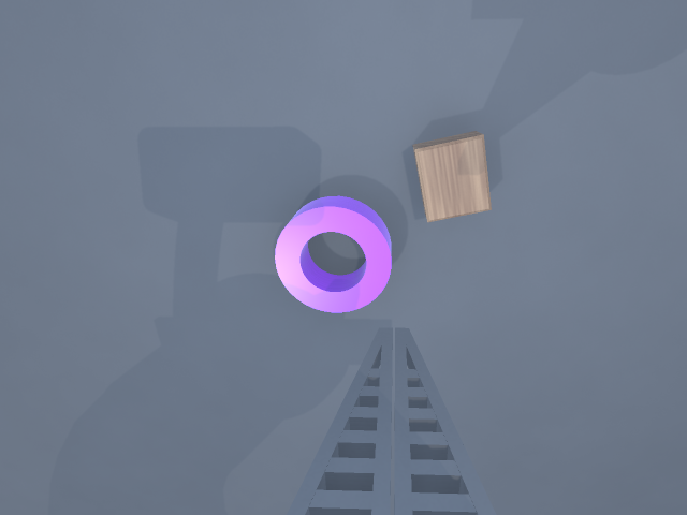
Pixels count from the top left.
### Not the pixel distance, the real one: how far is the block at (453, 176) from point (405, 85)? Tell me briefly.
The block at (453, 176) and point (405, 85) sit about 4.6 centimeters from each other.

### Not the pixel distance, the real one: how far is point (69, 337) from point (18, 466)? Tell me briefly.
Point (69, 337) and point (18, 466) sit about 13.7 centimeters from each other.

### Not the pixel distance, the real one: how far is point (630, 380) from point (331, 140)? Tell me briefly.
Point (630, 380) and point (331, 140) sit about 22.6 centimeters from each other.

